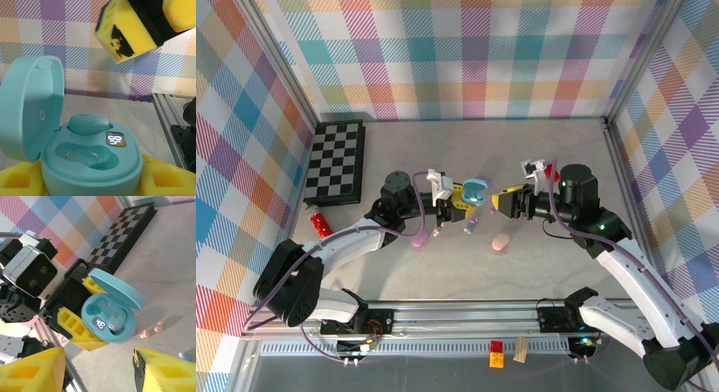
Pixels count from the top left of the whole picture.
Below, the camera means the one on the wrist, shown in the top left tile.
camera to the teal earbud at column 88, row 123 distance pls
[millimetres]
The camera is 83 mm from the teal earbud at column 88, row 123.
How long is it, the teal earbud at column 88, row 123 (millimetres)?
close to 20 mm
